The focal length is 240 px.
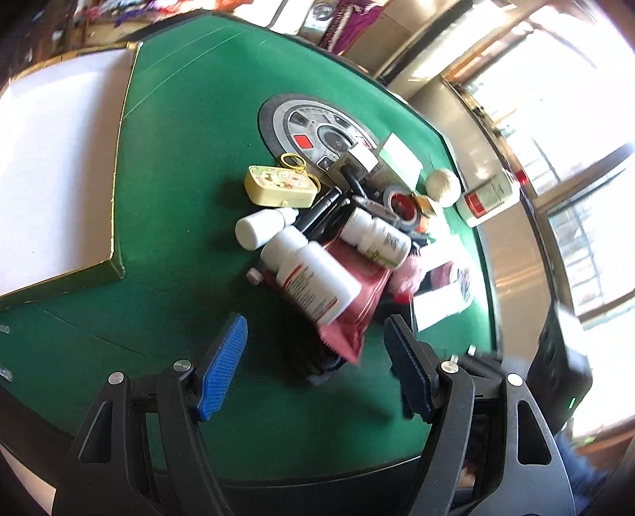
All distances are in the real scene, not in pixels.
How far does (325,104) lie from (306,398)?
1.394 feet

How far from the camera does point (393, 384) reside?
229 millimetres

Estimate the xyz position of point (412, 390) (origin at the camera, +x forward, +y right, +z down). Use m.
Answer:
(0.073, 0.035, 0.046)

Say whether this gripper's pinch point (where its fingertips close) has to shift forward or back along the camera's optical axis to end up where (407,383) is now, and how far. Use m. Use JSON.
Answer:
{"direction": "back", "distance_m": 0.053}

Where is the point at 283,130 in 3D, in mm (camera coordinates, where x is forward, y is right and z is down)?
(282, -40, -167)

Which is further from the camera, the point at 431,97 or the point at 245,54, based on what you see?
the point at 431,97

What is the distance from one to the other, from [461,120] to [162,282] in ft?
6.17

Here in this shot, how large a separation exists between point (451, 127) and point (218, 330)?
6.168 ft

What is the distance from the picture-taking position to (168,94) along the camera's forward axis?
0.701 feet

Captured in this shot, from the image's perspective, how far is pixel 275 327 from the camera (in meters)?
0.19

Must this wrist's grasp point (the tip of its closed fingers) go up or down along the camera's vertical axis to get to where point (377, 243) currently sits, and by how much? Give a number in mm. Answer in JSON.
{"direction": "up", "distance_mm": 49}

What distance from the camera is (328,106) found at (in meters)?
0.36

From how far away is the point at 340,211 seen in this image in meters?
0.26

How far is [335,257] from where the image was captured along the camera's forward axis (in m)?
0.20

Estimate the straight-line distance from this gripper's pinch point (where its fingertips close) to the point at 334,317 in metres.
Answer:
0.01

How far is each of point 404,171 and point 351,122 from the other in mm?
149

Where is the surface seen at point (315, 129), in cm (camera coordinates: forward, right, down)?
(31.4, 0.1, -18.6)

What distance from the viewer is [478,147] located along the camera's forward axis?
1.17 metres

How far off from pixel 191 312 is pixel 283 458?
14.0 cm

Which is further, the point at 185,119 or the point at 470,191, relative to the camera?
the point at 470,191

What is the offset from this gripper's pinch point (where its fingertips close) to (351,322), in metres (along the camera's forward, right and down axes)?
(0.041, 0.027, 0.010)

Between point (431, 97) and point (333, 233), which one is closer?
point (333, 233)

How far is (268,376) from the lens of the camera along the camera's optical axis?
6.86 inches

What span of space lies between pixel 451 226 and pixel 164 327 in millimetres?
479

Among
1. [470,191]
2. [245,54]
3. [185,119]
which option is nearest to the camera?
[185,119]

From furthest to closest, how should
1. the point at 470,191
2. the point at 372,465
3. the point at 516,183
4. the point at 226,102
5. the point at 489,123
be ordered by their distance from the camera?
the point at 489,123 → the point at 470,191 → the point at 516,183 → the point at 226,102 → the point at 372,465

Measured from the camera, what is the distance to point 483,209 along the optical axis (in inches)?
16.69
